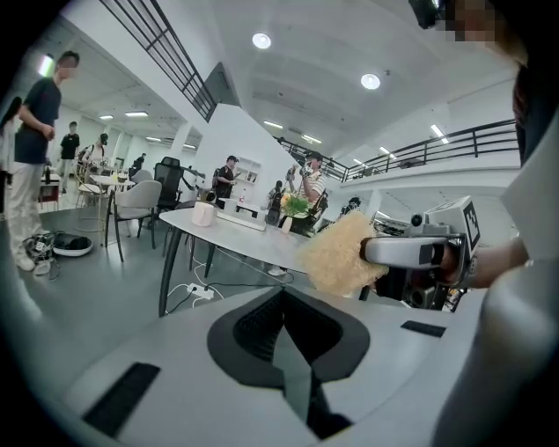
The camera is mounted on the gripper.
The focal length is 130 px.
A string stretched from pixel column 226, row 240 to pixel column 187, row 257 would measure 4.3 feet.
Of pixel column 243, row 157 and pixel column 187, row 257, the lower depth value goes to pixel column 187, row 257.
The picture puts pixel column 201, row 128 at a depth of 10.8 feet.
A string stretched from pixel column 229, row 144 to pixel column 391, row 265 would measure 15.1 feet.
